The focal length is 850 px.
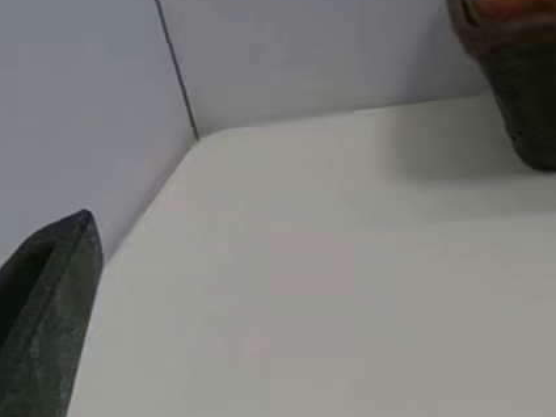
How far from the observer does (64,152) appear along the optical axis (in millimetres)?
505

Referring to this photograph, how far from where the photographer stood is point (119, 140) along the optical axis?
0.58 meters

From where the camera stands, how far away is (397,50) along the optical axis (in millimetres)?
651

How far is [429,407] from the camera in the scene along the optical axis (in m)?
0.34

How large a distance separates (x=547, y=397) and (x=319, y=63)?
0.40 metres

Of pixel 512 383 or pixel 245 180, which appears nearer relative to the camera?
pixel 512 383

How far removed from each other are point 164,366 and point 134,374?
0.01 m

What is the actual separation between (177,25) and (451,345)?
40.2 cm

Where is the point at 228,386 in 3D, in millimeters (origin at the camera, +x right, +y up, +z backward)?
(-21, -81, -384)

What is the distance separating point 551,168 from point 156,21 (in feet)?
1.06

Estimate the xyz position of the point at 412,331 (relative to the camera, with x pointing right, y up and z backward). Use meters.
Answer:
(0.063, -0.057, -0.387)

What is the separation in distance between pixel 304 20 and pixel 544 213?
0.28 m

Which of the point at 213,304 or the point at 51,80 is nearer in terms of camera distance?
the point at 213,304

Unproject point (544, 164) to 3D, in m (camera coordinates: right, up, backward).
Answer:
(0.160, 0.026, -0.496)

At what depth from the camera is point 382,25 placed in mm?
646

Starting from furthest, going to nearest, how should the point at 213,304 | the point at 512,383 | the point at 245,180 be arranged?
1. the point at 245,180
2. the point at 213,304
3. the point at 512,383

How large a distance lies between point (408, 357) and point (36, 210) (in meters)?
0.22

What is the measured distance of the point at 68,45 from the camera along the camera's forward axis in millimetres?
527

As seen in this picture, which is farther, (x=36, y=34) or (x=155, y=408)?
(x=36, y=34)

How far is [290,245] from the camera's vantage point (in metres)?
0.49

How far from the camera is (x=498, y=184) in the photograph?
50.4 cm

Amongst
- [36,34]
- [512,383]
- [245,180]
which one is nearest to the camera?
[512,383]

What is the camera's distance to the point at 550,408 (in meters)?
0.32
